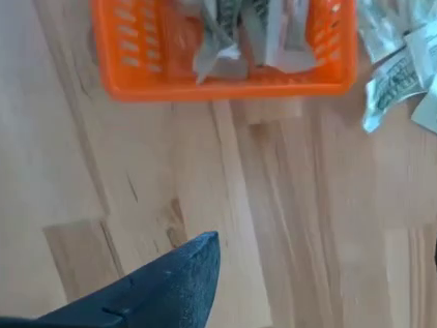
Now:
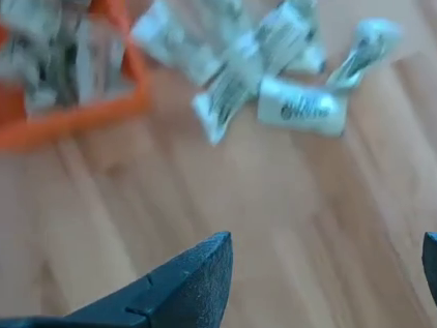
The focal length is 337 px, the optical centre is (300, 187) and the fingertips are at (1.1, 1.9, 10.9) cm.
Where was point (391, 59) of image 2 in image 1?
out of view
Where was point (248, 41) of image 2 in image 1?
[435, 28]
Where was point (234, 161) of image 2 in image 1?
[376, 152]
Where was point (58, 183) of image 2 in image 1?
[203, 131]
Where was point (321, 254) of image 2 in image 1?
[420, 260]
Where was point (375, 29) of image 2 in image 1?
out of view
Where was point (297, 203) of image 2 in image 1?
[418, 208]
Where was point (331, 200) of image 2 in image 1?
out of view
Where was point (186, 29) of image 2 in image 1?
out of view
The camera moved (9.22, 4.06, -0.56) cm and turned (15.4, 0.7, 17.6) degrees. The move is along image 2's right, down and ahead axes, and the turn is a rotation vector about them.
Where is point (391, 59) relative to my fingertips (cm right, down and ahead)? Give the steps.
In image 1: out of view, so can't triangulate
Depth ≈ 25.2 cm
Right of the camera = (x - centre x) · depth / focal length = (391 - 300) · 25.2 / 337 = 6.8 cm
Down from the camera = (y - centre y) · depth / focal length = (59 - 187) · 25.2 / 337 = -9.6 cm
Offset = (right, down, depth) - fingertips = (6.8, -9.6, 25.2) - (1.1, 1.9, 10.9) = (5.7, -11.5, 14.3) cm
Between the fingers? no
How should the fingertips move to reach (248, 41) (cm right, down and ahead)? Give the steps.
In image 1: (435, 28)
Lens distortion: small
With the camera's turn undone = (435, 28) rotated by (-15.4, -0.7, -17.6) degrees = (382, 99)
Disparity in x = 382 - 248 = 134 px
Pixels from centre = 382 - 300 = 82 px
Depth = (focal length · move right - pixels from centre · move ahead) / disparity = (337 · 9.22 - 82 · (-0.56)) / 134 = (3107.14 - (-45.92)) / 134 = 3153.06 / 134 = 23.5 cm
Right of the camera = (x - centre x) · depth / focal length = (248 - 300) · 23.5 / 337 = -3.6 cm
Down from the camera = (y - centre y) · depth / focal length = (41 - 187) · 23.5 / 337 = -10.2 cm
Offset = (right, down, depth) - fingertips = (-3.6, -10.2, 23.5) - (1.1, 1.9, 10.9) = (-4.7, -12.1, 12.6) cm
Between the fingers? no
